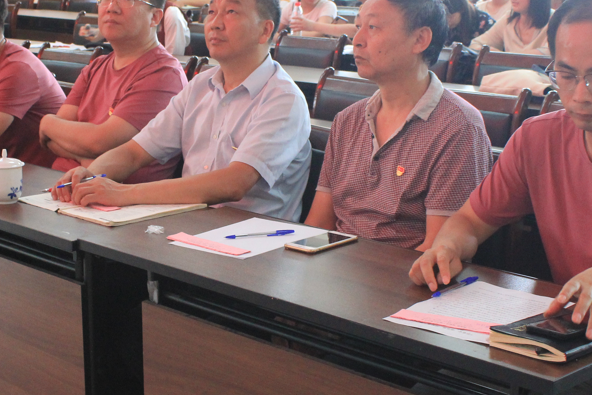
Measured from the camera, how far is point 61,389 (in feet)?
7.46

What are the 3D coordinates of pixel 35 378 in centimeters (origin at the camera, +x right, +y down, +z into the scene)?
(-63, 44, 234)

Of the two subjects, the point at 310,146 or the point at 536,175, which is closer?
the point at 536,175

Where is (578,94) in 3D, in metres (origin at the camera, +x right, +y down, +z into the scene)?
(0.51, -0.19, 1.85)

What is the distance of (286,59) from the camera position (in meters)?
5.13

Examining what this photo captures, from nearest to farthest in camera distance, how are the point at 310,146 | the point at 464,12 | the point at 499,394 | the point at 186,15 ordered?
the point at 499,394, the point at 310,146, the point at 464,12, the point at 186,15

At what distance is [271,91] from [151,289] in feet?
2.58

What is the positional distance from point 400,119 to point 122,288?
759 mm

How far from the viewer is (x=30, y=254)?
7.60 ft

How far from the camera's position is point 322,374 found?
67.5 inches

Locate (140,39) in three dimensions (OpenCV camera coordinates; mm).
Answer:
(-495, -502, 3073)

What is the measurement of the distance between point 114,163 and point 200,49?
338 cm

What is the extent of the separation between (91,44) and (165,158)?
3.28 meters

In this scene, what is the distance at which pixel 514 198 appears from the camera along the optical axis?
2044 mm

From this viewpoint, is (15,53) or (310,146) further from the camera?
(15,53)

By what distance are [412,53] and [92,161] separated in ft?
3.55

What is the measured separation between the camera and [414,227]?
2.33 meters

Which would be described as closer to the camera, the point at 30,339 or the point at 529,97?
the point at 30,339

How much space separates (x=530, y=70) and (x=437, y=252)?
2.11m

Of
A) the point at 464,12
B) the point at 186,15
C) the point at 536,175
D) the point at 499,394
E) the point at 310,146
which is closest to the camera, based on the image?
the point at 499,394

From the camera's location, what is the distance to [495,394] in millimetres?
1708

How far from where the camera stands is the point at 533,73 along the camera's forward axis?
3.60 metres

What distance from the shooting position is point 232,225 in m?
2.21
